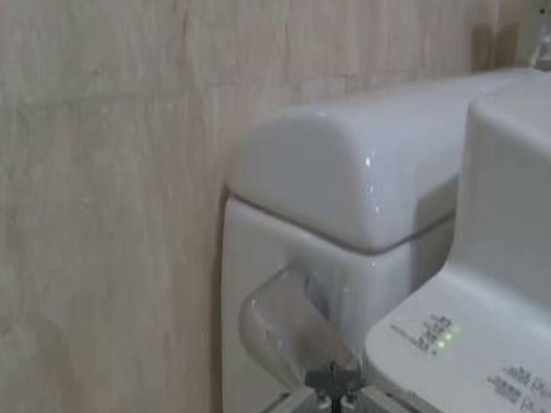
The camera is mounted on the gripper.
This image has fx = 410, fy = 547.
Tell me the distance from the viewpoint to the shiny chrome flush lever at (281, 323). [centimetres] 23.5 cm
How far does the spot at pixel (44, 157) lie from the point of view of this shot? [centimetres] 28.1 cm
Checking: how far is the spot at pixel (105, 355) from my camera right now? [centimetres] 31.2 cm
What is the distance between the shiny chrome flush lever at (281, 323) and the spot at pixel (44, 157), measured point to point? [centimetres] 17.4 cm
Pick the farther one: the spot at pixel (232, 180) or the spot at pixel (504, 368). the spot at pixel (232, 180)
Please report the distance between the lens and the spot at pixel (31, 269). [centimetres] 27.9 cm
